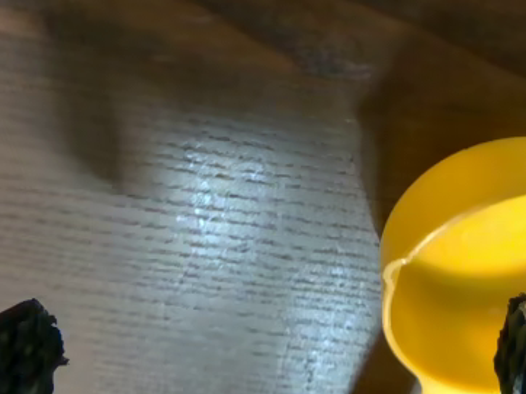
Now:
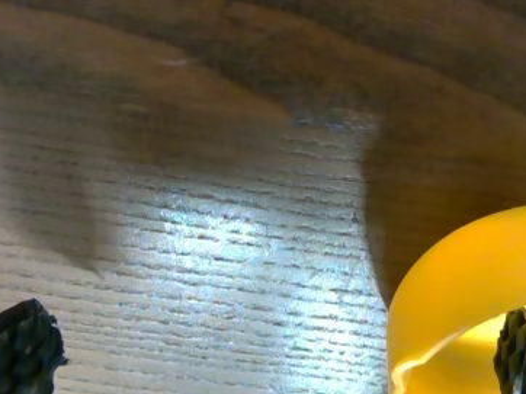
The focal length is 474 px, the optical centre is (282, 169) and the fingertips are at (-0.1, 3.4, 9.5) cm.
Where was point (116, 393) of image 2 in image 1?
[140, 323]
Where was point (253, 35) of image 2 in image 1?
out of view
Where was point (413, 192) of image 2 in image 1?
[403, 135]
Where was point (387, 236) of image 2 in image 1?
[379, 175]
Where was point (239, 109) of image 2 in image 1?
[253, 60]
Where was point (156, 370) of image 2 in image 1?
[176, 301]
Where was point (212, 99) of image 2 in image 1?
[231, 51]
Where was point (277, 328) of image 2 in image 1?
[284, 261]
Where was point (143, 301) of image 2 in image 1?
[166, 235]
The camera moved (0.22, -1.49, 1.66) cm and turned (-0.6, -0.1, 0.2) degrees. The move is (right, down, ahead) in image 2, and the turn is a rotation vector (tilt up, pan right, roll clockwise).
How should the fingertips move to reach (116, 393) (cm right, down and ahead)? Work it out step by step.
Match in image 1: (140, 323)
Lens distortion: small
With the camera's turn undone = (140, 323) rotated by (0.6, 0.1, -0.2) degrees = (142, 318)
Parallax in y = 318 − 393 = -75 px
Pixels from centre = 318 − 169 = 149 px
Depth = (focal length × move down − pixels from centre × move ahead) / parallax = (474 × (-1.49) − 149 × 1.66) / (-75) = (-706.26 − 247.34) / (-75) = -953.6 / (-75) = 12.7 cm
Right of the camera = (x − centre x) × depth / focal length = (116 − 282) × 12.7 / 474 = -4.4 cm
Down from the camera = (y − centre y) × depth / focal length = (393 − 169) × 12.7 / 474 = 6.0 cm
Offset = (right, down, depth) − fingertips = (-4.4, 6.0, 12.7) − (-0.1, 3.4, 9.5) = (-4.3, 2.6, 3.2) cm
Would the fingertips close on that exact spot? no
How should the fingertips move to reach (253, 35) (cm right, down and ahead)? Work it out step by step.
Match in image 1: out of view, so can't triangulate
Depth by eye ≈ 9.1 cm
Right of the camera = (x − centre x) × depth / focal length = (253 − 282) × 9.1 / 474 = -0.6 cm
Down from the camera = (y − centre y) × depth / focal length = (35 − 169) × 9.1 / 474 = -2.6 cm
Offset = (right, down, depth) − fingertips = (-0.6, -2.6, 9.1) − (-0.1, 3.4, 9.5) = (-0.5, -6.0, -0.4) cm
Would the fingertips close on that exact spot? no
